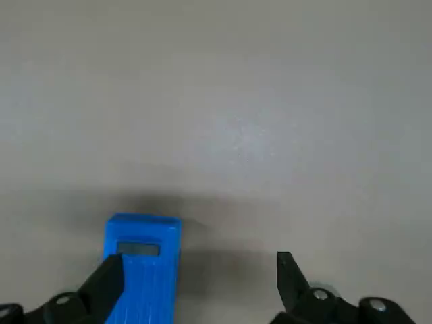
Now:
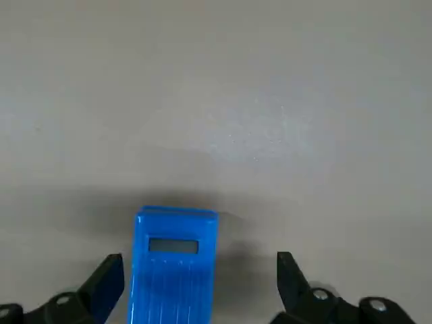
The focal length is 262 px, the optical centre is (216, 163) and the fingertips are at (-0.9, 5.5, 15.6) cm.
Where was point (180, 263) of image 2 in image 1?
[144, 263]
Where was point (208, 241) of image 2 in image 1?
[169, 245]
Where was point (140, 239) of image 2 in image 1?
[110, 242]
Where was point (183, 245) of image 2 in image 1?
[147, 248]
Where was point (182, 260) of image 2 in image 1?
[145, 261]
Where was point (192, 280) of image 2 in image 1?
[154, 278]
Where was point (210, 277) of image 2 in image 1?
[171, 276]
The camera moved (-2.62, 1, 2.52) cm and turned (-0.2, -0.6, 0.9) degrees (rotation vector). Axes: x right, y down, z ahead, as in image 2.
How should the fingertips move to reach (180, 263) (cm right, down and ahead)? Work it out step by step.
Same point in image 1: (144, 263)
Lens distortion: small
Without the rotation = (144, 263) rotated by (0.2, 0.6, -0.9) degrees = (149, 263)
Shift in x = 149 − 180 = -31 px
Pixels from centre = 149 − 216 = -67 px
Depth = (focal length × move right − pixels from centre × move ahead) ÷ shift = (262 × (-2.62) − (-67) × 2.52) ÷ (-31) = (-686.44 − (-168.84)) ÷ (-31) = -517.6 ÷ (-31) = 16.7 cm
Right of the camera = (x − centre x) × depth ÷ focal length = (180 − 216) × 16.7 ÷ 262 = -2.3 cm
Down from the camera = (y − centre y) × depth ÷ focal length = (263 − 163) × 16.7 ÷ 262 = 6.4 cm
From the fingertips = (right, down, depth) − fingertips = (-2.3, 6.4, 16.7) − (-0.9, 5.5, 15.6) = (-1.4, 0.9, 1.1) cm
Is that point where the fingertips would close? maybe
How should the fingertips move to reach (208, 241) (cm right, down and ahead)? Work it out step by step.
Same point in image 1: (169, 245)
Lens distortion: small
Without the rotation = (169, 245) rotated by (0.2, 0.6, -0.9) degrees = (173, 245)
Shift in x = 173 − 208 = -35 px
Pixels from centre = 173 − 216 = -43 px
Depth = (focal length × move right − pixels from centre × move ahead) ÷ shift = (262 × (-2.62) − (-43) × 2.52) ÷ (-35) = (-686.44 − (-108.36)) ÷ (-35) = -578.08 ÷ (-35) = 16.5 cm
Right of the camera = (x − centre x) × depth ÷ focal length = (208 − 216) × 16.5 ÷ 262 = -0.5 cm
Down from the camera = (y − centre y) × depth ÷ focal length = (241 − 163) × 16.5 ÷ 262 = 4.9 cm
From the fingertips = (right, down, depth) − fingertips = (-0.5, 4.9, 16.5) − (-0.9, 5.5, 15.6) = (0.4, -0.6, 0.9) cm
Is that point where the fingertips would close? maybe
